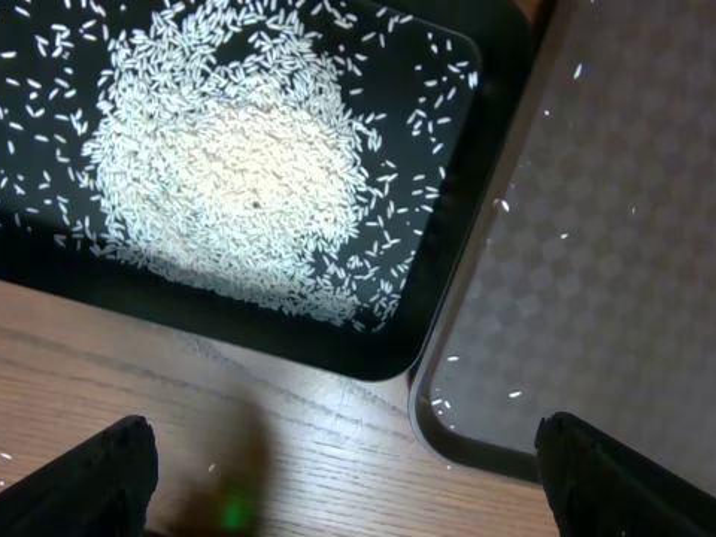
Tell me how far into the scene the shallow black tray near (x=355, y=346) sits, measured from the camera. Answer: 10.9 in.
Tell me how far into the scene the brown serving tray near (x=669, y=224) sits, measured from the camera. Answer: 10.7 in.
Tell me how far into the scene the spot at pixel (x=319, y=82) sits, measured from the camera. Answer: 9.6 in.
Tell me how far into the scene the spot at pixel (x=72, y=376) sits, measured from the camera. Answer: 11.3 in.
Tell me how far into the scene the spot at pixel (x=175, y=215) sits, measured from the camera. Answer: 10.1 in.
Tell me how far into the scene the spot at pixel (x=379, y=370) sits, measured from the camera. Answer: 10.1 in.
